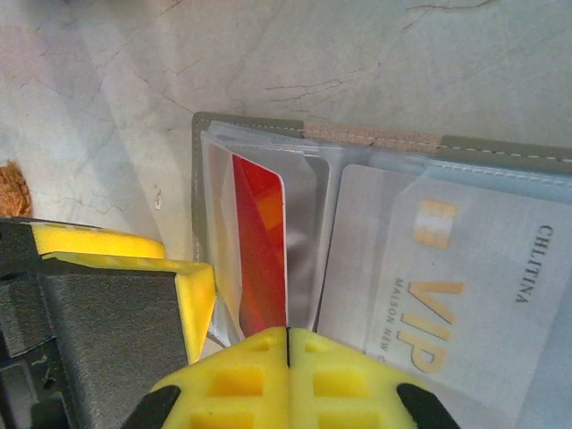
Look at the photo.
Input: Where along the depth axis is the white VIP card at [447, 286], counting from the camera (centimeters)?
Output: 9.8
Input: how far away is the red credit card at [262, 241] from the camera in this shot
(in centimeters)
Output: 11.1
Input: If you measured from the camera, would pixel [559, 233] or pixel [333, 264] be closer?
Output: pixel [559, 233]
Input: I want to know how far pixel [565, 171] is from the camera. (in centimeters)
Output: 8.0
